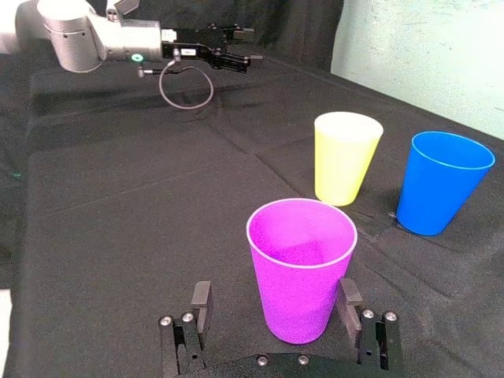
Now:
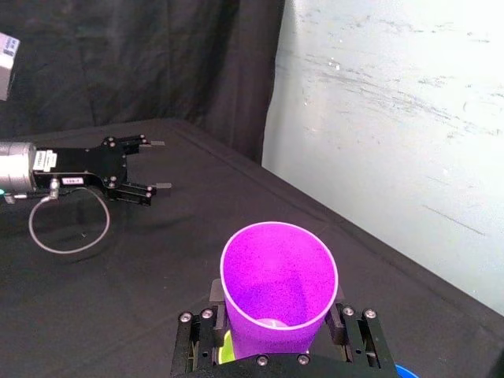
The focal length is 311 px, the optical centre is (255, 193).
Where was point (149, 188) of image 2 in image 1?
[245, 58]
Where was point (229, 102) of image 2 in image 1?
[298, 27]
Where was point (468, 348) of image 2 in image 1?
out of view
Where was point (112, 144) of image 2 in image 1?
[214, 28]
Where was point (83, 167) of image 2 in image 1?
[196, 41]
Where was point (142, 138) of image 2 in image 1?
[235, 26]
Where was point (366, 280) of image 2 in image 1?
hidden
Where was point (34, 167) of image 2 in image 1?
[162, 38]
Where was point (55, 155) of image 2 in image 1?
[175, 33]
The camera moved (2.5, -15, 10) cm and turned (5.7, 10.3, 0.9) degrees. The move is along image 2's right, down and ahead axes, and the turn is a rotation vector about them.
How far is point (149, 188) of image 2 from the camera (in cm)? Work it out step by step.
Match in image 1: (245, 58)
Lens distortion: small
With the camera's turn undone = (245, 58) rotated by (-5.7, -10.3, -0.9) degrees = (188, 91)
Disparity in y = 91 − 188 = -97 px
Pixels from centre = 91 − 193 = -102 px
Depth = (focal length × move down − pixels from centre × move ahead) / disparity = (311 × (-15) − (-102) × 10) / (-97) = (-4665 − (-1020)) / (-97) = -3645 / (-97) = 37.6 cm
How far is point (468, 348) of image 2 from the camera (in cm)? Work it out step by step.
Match in image 1: out of view, so can't triangulate
Depth ≈ 32.8 cm
